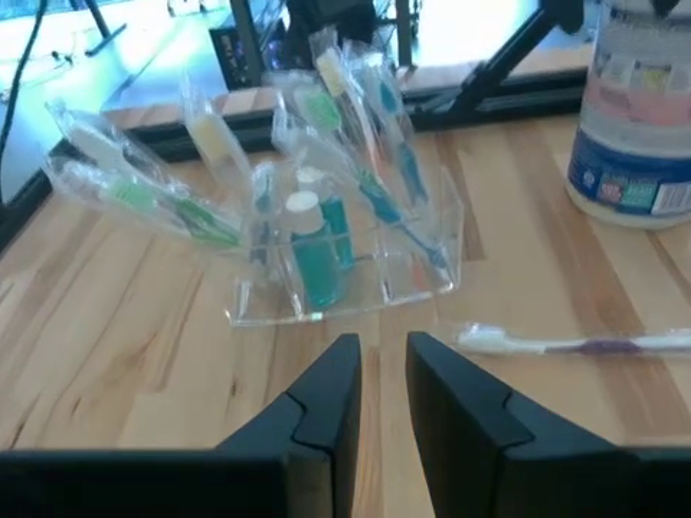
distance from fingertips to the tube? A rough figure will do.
8 inches
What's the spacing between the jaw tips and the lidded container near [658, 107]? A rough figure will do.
12 inches
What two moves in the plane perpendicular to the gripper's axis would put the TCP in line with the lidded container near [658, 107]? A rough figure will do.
right 8 inches, up 2 inches
